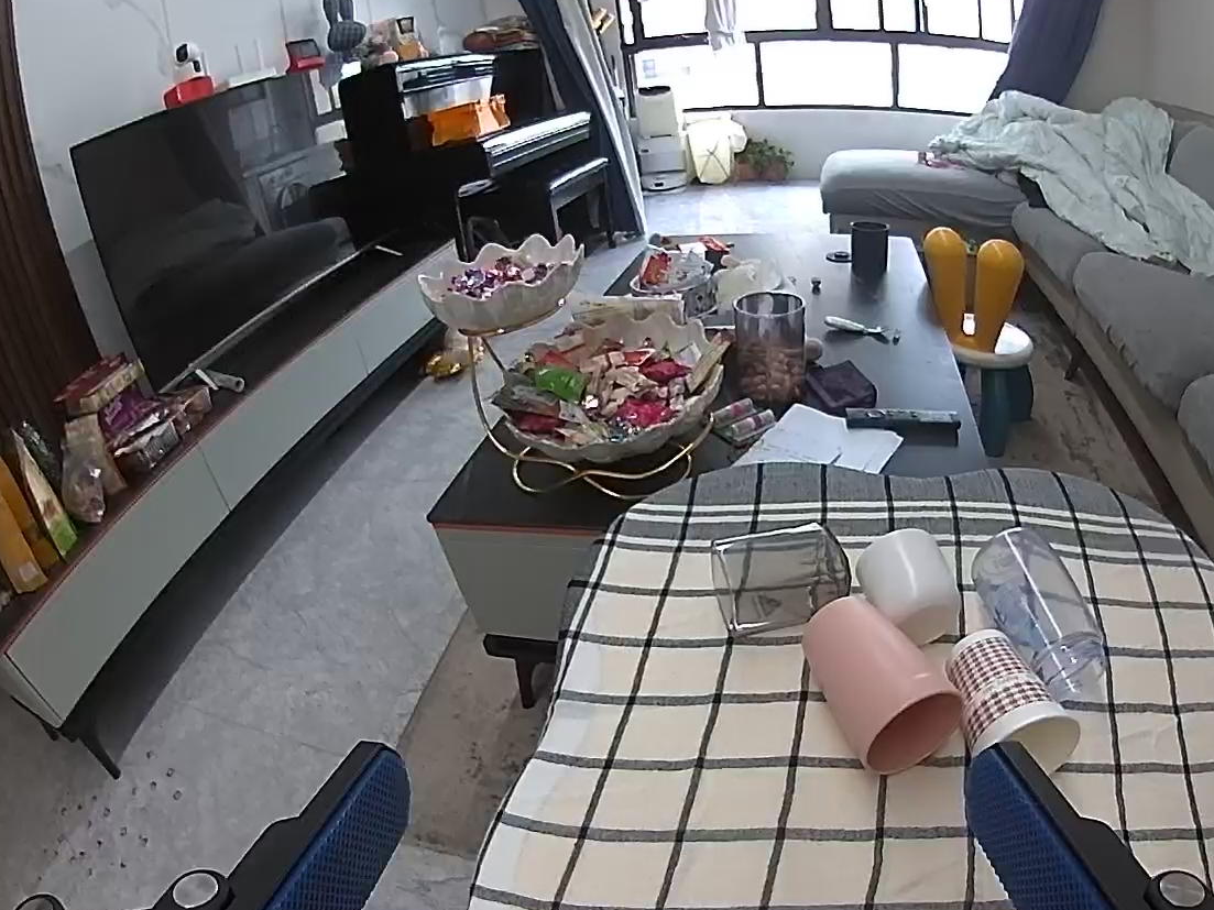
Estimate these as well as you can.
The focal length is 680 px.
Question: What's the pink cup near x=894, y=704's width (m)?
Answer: 0.068 metres

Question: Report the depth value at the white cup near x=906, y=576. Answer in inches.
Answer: 18.2 inches

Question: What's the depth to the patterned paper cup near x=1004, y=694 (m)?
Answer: 0.376 metres

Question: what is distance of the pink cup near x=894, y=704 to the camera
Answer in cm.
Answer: 37.1 centimetres

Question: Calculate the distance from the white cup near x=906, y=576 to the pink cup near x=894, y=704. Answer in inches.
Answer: 4.8 inches

